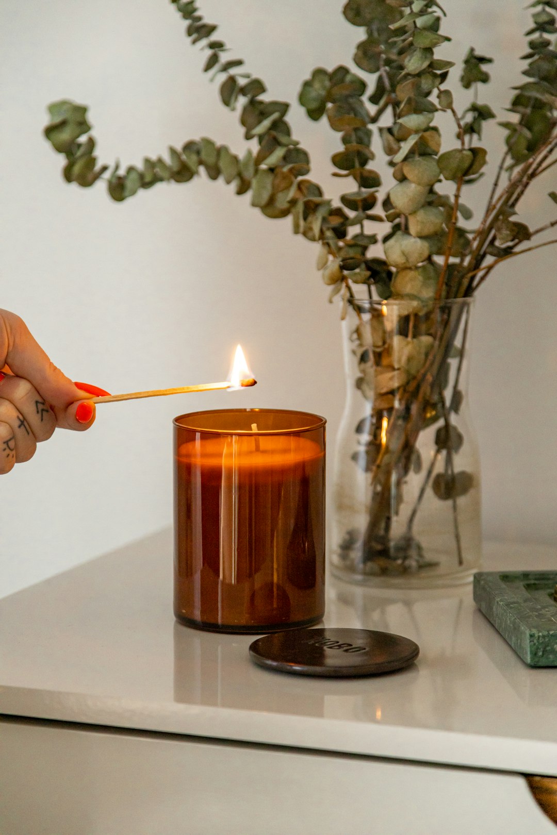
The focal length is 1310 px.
Given the amber glass candle jar and the clear glass vase, the farther one from the lens is the clear glass vase.
The estimated distance from the clear glass vase at (407, 447) to the lit match at (231, 384) is 17.1 cm.
The camera sees the dark metal candle lid at a depth of 68.3 cm.
Comparing the point at (431, 450) and the lit match at (231, 384), the smaller distance from the camera belongs to the lit match at (231, 384).
